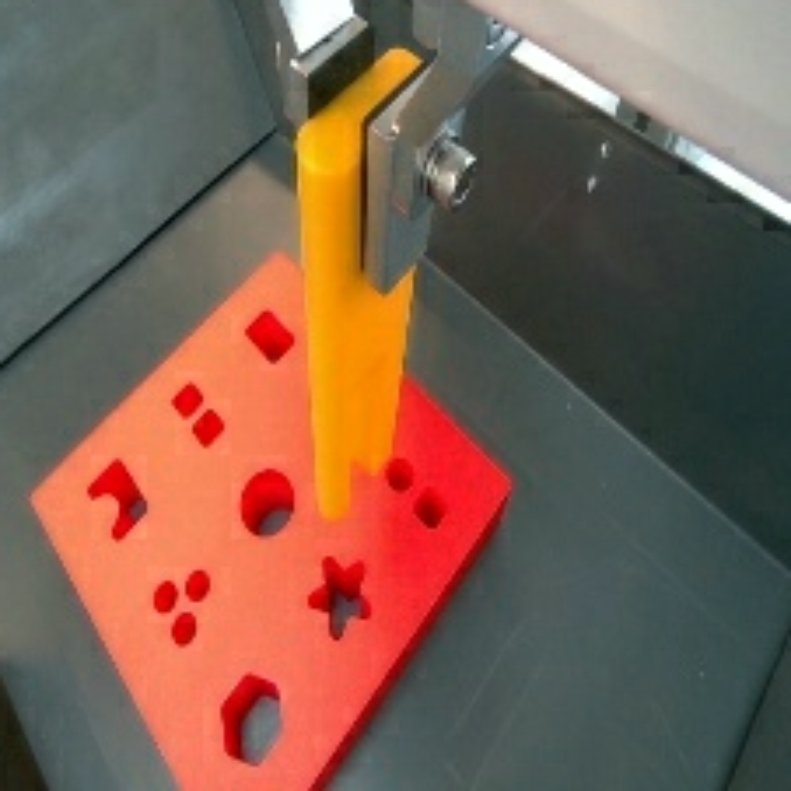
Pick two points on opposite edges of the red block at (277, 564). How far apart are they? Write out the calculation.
Real span ~ 23.2 cm
Edge pixels: (119, 406), (391, 678)
Span in pixels = sqrt((391 - 119)**2 + (678 - 406)**2) = 385 px
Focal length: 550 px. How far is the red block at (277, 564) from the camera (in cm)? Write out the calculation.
Depth = focal length * real span / span in pixels = 550 * 23.2 / 385 = 33.1 cm
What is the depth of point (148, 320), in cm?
49.1
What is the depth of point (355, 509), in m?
0.35
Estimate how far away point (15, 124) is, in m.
0.47
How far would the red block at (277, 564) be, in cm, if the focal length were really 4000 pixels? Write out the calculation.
Depth = focal length * real span / span in pixels = 4000 * 23.2 / 385 = 241.0 cm
